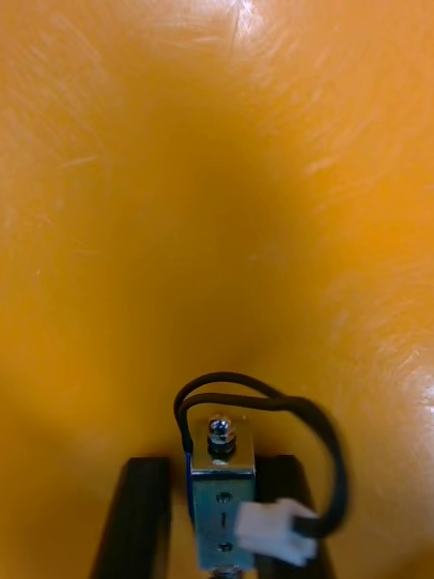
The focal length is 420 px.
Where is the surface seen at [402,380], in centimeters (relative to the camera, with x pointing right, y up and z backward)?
(4.1, -2.0, -9.4)

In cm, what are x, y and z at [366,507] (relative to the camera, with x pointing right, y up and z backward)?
(3.8, -5.5, -10.8)

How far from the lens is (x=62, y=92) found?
0.232 ft

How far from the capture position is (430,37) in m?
0.068

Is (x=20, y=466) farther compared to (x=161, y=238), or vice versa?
(x=20, y=466)

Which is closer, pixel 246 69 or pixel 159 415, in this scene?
pixel 246 69

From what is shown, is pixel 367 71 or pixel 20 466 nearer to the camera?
pixel 367 71

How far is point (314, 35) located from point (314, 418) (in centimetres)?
7.7

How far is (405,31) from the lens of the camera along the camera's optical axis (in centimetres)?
6.8

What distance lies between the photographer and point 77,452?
100mm

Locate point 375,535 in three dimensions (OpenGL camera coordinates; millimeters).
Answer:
(42, -64, -112)

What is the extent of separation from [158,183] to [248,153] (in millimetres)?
17

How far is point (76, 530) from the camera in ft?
0.359

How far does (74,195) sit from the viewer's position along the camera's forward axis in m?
0.077

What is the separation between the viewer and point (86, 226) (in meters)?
0.080

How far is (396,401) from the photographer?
0.096 meters

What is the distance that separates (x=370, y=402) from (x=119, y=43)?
89mm

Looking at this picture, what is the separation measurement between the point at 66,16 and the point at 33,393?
2.95 inches

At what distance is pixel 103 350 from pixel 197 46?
0.062 meters

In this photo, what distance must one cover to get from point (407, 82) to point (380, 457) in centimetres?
8.2

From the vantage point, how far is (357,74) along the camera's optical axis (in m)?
0.070
